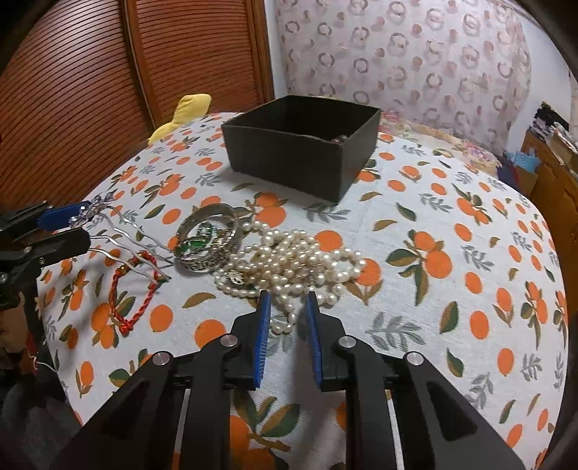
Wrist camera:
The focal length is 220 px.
| distance from camera to the spot at pixel <308, 420> (m) | 0.09 |
| the spot at pixel <123, 308> z-depth (m) | 0.14 |
| line length the spot at pixel <389, 258> to the spot at pixel <245, 345> (m) | 0.12 |
| distance from camera to the spot at pixel <389, 258> (m) | 0.15 |
